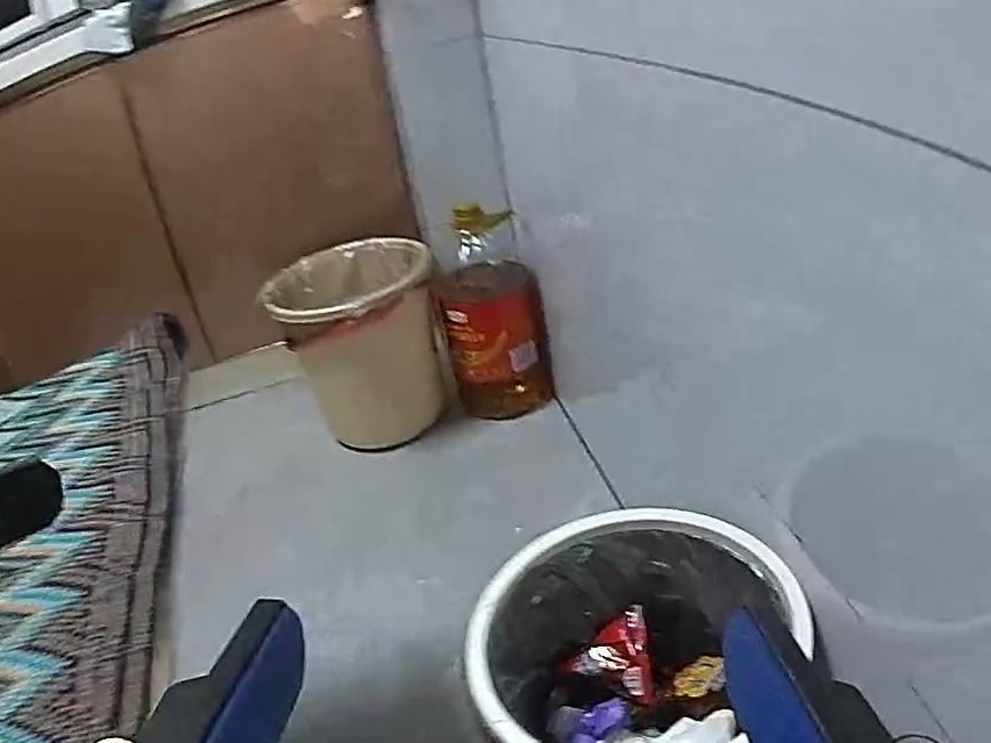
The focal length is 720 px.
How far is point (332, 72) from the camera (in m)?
1.108
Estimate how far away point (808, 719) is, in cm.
8.3
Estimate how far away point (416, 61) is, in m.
0.987
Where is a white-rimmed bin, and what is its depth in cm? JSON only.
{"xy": [671, 564], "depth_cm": 58.5}
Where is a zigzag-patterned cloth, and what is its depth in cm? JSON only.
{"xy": [31, 664], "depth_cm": 26.4}
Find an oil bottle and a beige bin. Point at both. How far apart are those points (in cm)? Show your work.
Oil bottle: pixel (490, 292), depth ≈ 108.0 cm
Beige bin: pixel (354, 307), depth ≈ 98.7 cm
Offset across the image ≈ 19.3 cm
Depth offset = 108.0 − 98.7 = 9.3 cm
Distance = √(offset across the image² + depth offset²) = √(19.3² + 9.3²) = 21.4 cm
